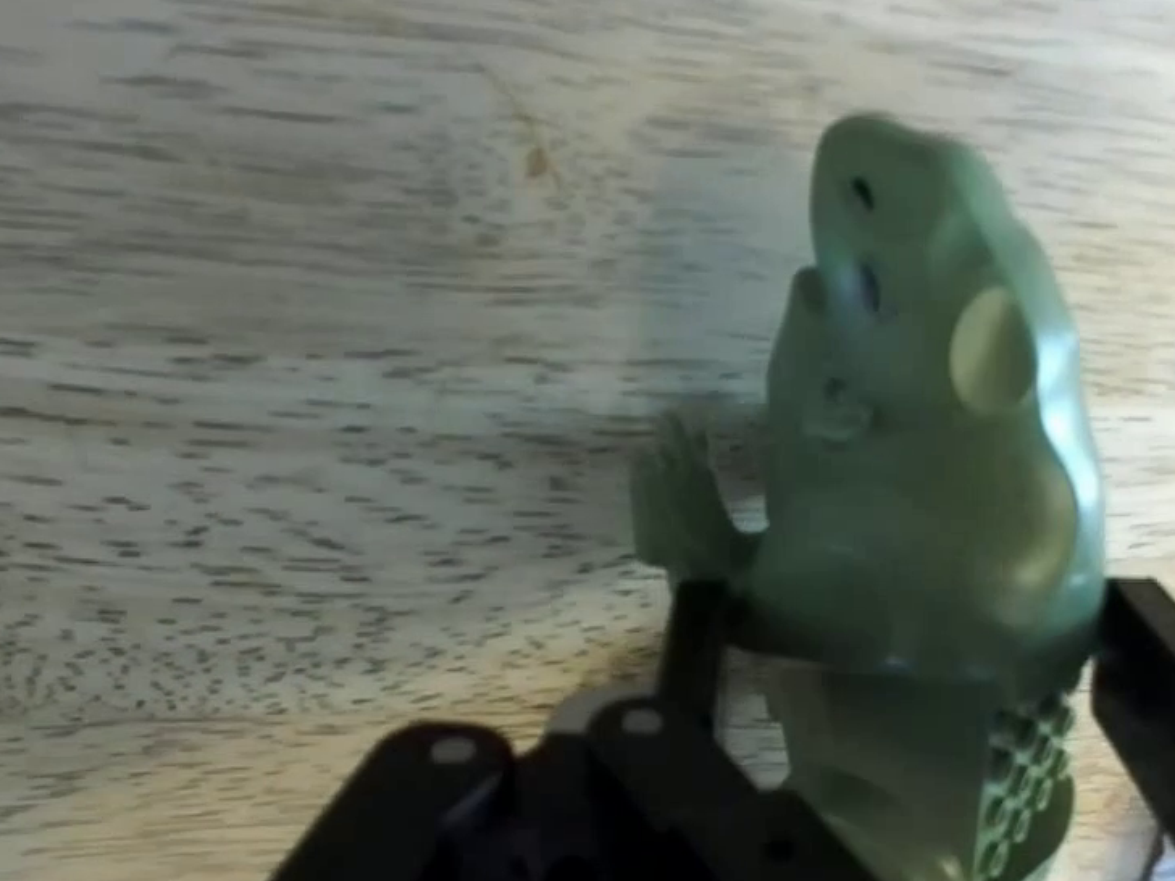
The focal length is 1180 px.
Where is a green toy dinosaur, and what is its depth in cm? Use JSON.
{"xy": [927, 509], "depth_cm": 14.2}
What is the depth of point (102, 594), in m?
0.178
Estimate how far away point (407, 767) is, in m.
0.113
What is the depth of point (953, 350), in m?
0.137
